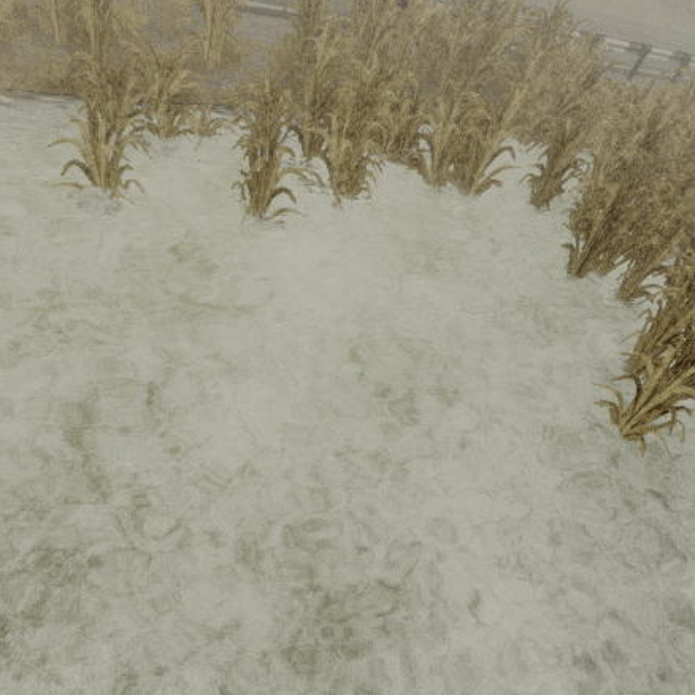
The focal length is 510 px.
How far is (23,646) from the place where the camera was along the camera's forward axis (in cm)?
336

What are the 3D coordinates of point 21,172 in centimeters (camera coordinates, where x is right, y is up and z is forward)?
(-393, 214, 612)

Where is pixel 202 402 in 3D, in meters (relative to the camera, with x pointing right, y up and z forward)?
(-1.32, -0.48, 4.75)

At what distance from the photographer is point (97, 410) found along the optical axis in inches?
175

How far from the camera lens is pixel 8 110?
6.16 metres

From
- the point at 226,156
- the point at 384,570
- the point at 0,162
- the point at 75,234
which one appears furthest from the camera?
the point at 226,156

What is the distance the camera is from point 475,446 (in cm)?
495

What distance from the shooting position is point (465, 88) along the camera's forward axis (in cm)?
881

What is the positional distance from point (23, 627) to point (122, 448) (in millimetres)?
1299

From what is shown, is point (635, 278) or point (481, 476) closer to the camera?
point (481, 476)

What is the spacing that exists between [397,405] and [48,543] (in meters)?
3.05

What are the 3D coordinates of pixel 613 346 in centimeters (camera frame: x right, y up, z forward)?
(333, 3, 624)

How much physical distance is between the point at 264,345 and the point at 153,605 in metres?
2.49

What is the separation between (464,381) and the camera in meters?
5.48

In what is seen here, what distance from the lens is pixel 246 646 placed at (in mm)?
3636

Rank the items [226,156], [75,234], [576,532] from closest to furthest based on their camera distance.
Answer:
1. [576,532]
2. [75,234]
3. [226,156]

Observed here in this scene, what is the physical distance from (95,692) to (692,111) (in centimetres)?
1234

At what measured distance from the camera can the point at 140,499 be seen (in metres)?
4.08

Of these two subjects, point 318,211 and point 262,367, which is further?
point 318,211

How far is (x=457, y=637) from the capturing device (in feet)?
12.7

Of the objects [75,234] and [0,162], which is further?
[0,162]

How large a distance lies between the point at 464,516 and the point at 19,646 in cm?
324

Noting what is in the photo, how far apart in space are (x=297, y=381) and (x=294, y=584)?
73.4 inches
